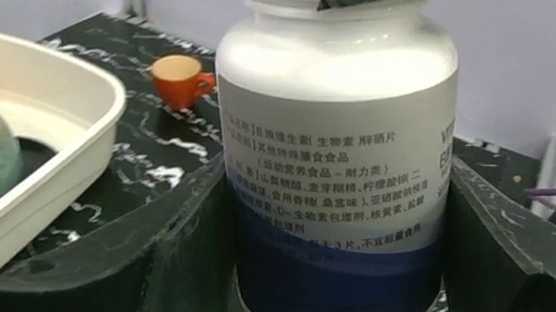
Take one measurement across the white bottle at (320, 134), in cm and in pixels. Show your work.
Physical span ≈ 4.6 cm
Edge pixels: (224, 134), (452, 134)
Apparent span = 452 - 224 = 228 px
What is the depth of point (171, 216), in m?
0.098
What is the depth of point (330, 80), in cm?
9.7
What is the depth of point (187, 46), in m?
0.886
